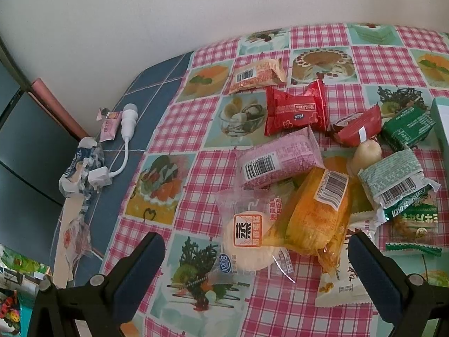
From the camera's view, which of left or right makes the statement 'the green-white packet @ (395, 182) lies to the ___ of the yellow packet @ (315, 213)' true?
right
If a depth image from this camera shows near things brighter, would the red packet @ (288, 112) appear darker than the green-white packet @ (395, 182)?
yes
If the picture were reflected across its vertical centre line, is the pink packet @ (294, 153) then to the left or right of the green-white packet @ (395, 182)?
right
Is more or less of the pink packet @ (294, 153) found on the photo's left half than on its right half?
less
Under the rule 'ignore the green-white packet @ (395, 182) unless it is the nearer of it and the red packet @ (288, 112) to the lens', is the green-white packet @ (395, 182) ignored?
no
